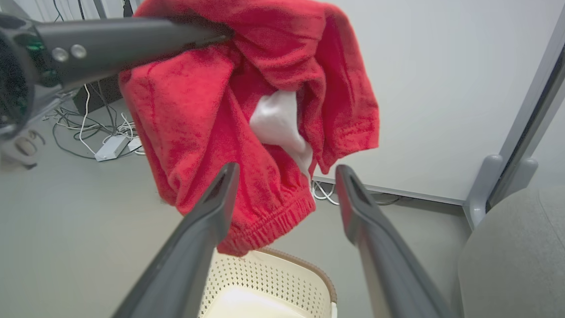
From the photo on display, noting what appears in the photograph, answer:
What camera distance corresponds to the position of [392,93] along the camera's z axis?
23.23 inches

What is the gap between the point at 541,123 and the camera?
511 mm

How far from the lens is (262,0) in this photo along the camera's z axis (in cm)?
8.9

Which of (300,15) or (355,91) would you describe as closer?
(300,15)

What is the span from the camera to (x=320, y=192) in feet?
2.79

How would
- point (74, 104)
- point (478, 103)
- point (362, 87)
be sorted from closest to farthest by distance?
1. point (362, 87)
2. point (478, 103)
3. point (74, 104)

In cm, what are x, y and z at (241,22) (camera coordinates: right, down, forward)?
(-1.7, -5.6, 9.8)

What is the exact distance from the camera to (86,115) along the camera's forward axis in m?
1.57

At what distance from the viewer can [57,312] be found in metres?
0.57

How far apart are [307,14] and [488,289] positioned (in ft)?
1.55

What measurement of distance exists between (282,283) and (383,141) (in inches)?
17.54

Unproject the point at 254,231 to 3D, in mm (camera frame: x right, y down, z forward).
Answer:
(-14, 37, 125)

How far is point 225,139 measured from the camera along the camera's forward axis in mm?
123

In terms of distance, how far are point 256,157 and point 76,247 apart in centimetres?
89.6

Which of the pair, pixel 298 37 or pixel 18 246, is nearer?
pixel 298 37

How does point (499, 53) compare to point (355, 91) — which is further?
point (499, 53)

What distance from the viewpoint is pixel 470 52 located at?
490mm

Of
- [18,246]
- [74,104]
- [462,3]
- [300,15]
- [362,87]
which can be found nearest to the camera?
[300,15]

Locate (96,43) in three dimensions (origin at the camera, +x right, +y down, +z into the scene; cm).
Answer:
(-6.8, -4.2, 8.7)

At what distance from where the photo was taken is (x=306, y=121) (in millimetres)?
126

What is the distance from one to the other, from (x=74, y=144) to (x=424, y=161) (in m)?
1.61

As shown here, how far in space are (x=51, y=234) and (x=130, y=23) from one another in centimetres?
101.2

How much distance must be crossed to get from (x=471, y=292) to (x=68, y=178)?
54.82 inches
